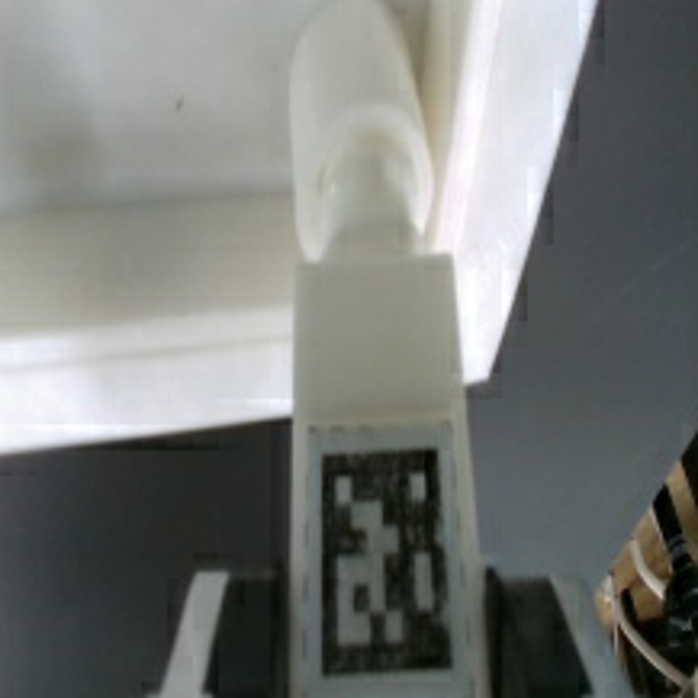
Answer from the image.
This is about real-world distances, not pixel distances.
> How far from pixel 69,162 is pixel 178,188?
2.7 centimetres
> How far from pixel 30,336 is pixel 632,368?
22.6 centimetres
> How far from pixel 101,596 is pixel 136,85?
17.8 centimetres
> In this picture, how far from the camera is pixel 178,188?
14.2 centimetres
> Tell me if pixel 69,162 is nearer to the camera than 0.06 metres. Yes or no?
no
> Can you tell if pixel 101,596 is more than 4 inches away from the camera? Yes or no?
yes
